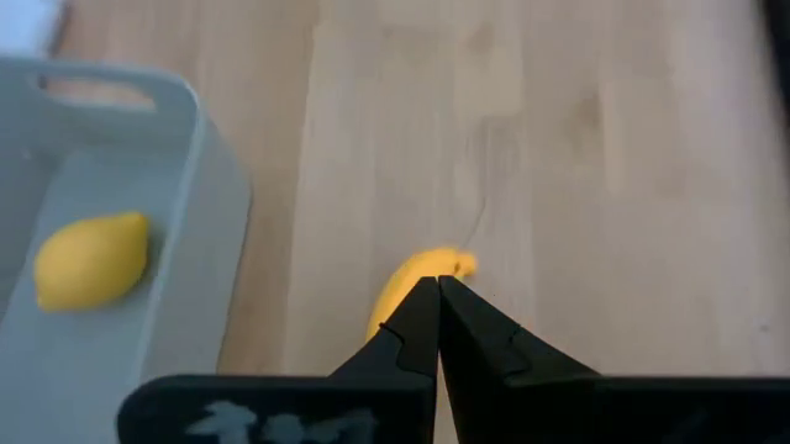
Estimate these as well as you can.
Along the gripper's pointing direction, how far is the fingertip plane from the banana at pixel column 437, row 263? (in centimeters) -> 8.1 centimeters
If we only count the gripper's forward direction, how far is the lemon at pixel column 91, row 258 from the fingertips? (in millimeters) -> 72 millimeters
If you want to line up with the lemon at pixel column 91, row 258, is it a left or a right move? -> Left
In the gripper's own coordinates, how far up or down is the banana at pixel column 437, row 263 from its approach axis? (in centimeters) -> Down: 3.2 centimeters
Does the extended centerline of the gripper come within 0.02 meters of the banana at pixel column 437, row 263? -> No
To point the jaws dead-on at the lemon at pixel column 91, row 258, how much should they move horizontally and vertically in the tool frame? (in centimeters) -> Left: 15.4 centimeters and down: 2.5 centimeters
